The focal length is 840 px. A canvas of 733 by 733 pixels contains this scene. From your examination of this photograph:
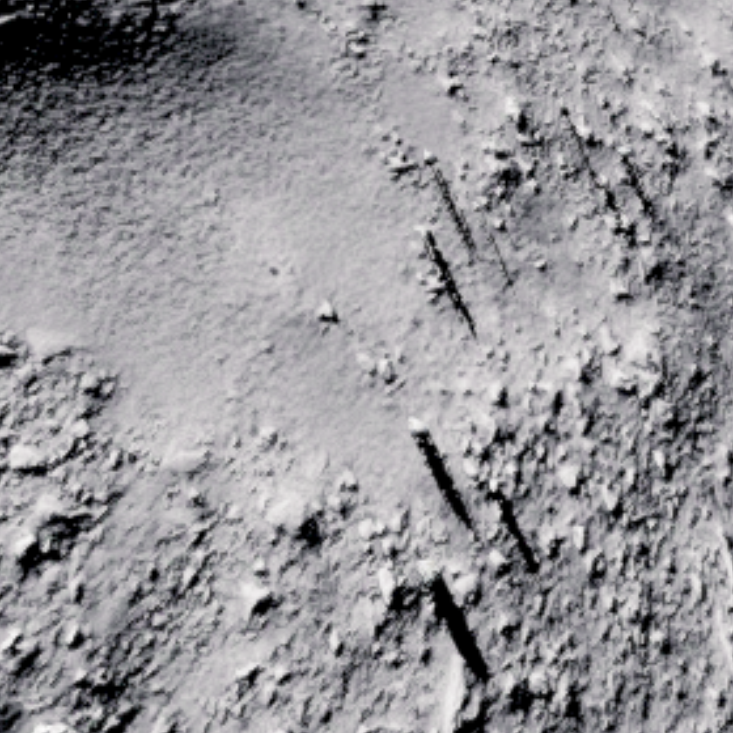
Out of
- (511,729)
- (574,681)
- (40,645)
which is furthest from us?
(574,681)

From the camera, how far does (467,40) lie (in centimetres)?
278

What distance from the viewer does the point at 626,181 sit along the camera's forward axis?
3.05m

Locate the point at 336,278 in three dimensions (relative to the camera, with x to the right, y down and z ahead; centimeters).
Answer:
(-8, -23, 214)

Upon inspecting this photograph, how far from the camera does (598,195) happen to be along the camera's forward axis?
2.92 metres

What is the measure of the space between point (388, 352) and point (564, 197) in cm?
102

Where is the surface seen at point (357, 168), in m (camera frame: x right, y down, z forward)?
(-0.03, -0.56, 2.30)

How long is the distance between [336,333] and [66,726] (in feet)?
3.24

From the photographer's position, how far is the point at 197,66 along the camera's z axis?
2.07 meters

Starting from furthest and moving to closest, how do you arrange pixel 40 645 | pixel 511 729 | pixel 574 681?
1. pixel 574 681
2. pixel 511 729
3. pixel 40 645

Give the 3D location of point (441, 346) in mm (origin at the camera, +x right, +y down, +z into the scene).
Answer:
(187, -70, 2283)

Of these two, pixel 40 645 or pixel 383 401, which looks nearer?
pixel 40 645

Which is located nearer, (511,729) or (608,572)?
(511,729)

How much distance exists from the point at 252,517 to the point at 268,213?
0.73 meters

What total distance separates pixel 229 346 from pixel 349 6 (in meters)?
1.26

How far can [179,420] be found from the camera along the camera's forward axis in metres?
1.78

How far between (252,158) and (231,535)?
36.2 inches

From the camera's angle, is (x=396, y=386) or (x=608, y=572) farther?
(x=608, y=572)

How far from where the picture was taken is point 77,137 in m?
1.81

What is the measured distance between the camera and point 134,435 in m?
1.72

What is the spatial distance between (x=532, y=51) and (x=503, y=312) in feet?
3.76

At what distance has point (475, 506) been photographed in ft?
7.19

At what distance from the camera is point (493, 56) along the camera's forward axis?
112 inches
